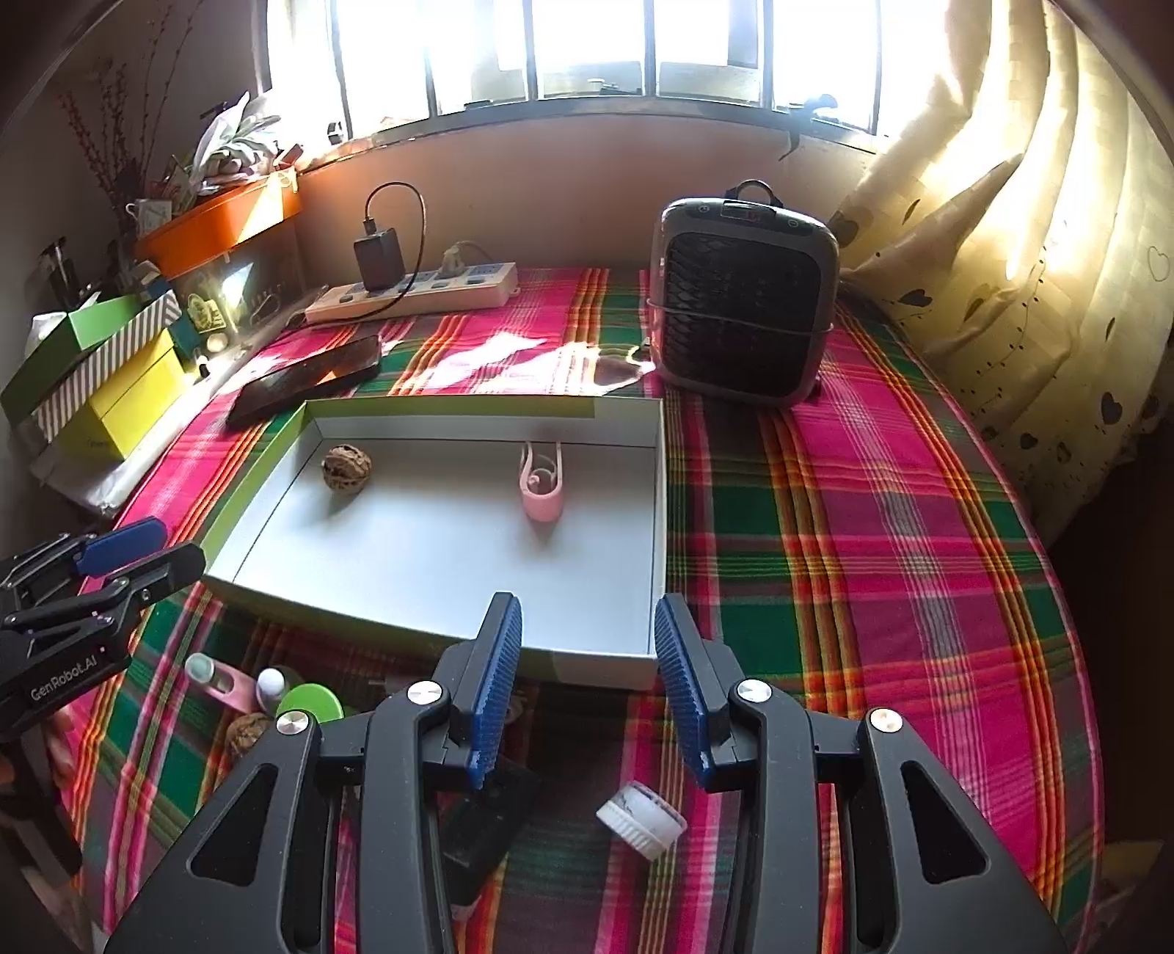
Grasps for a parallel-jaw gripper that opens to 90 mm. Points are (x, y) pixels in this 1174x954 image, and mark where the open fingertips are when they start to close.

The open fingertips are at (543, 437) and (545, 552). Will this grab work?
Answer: No

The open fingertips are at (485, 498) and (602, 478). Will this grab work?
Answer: Yes

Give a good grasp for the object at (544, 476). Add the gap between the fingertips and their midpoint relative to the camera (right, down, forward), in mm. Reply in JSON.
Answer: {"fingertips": [[505, 491], [584, 484]], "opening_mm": 43, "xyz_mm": [-21, -2, 242]}

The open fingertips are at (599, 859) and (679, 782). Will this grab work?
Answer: Yes

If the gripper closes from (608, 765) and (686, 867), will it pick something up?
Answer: Yes

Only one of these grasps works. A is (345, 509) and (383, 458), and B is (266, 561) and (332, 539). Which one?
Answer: A

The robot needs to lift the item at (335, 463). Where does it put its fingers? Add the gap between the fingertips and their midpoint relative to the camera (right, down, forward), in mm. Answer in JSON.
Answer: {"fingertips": [[299, 505], [406, 456]], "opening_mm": 76, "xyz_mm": [-141, -7, 250]}

